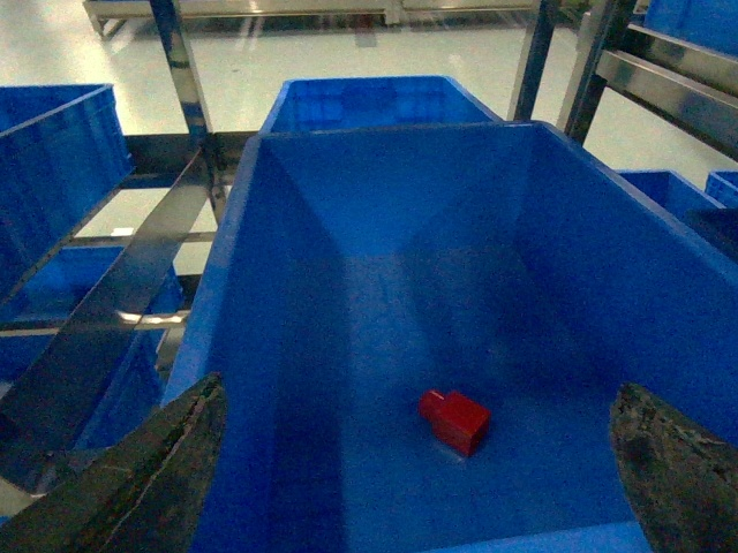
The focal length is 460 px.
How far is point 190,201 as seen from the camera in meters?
0.807

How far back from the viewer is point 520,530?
0.337 m

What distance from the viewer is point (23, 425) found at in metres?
0.371

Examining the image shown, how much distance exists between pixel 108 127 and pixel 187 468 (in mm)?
962

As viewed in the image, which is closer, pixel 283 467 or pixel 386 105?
pixel 283 467

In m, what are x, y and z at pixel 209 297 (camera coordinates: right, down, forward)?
(-0.100, 0.007, 0.284)

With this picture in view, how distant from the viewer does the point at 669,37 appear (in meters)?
0.722

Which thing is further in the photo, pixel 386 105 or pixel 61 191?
pixel 386 105

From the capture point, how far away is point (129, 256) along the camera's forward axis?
579 mm

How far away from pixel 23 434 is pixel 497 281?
49.3 cm

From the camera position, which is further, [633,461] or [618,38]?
[618,38]

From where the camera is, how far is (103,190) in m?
0.829

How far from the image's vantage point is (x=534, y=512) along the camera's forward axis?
0.347 meters

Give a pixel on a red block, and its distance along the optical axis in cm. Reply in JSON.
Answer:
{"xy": [458, 421], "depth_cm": 37.2}

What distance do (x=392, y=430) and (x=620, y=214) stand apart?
275 mm

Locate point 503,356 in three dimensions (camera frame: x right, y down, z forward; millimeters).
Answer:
(134, 72, 475)

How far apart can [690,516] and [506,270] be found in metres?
0.529

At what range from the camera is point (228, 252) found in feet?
1.071
